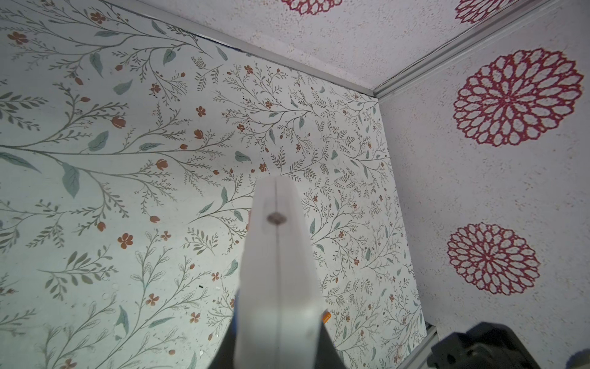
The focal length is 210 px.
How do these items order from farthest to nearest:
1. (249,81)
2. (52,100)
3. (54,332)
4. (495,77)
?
(495,77)
(249,81)
(52,100)
(54,332)

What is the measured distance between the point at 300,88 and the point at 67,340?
0.549 meters

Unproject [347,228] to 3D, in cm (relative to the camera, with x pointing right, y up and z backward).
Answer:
(17.0, -10.4, -50.3)

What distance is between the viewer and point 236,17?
41.7 cm

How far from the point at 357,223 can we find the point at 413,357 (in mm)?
374

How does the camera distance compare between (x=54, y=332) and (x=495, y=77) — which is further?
(x=495, y=77)

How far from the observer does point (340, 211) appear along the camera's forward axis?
0.499 metres

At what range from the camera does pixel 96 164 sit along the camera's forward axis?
264mm

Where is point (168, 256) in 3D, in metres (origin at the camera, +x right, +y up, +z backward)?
(-0.152, -0.097, -0.289)

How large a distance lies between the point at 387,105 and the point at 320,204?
513 mm

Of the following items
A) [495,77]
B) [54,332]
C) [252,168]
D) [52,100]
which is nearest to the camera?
[54,332]

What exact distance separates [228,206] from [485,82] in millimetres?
710

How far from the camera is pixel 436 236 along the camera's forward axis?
634 mm

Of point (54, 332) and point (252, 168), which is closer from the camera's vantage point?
point (54, 332)

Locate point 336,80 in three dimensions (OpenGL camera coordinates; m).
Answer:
(0.170, 0.277, -0.597)

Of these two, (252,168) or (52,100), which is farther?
(252,168)

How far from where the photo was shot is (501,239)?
0.522 metres

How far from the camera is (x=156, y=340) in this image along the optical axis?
0.867ft

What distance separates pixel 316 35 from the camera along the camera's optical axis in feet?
1.614

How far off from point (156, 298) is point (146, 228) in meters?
0.088

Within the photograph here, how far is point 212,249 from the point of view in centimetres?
32.2

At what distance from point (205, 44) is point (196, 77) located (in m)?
0.072

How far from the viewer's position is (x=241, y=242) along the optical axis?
0.351 metres
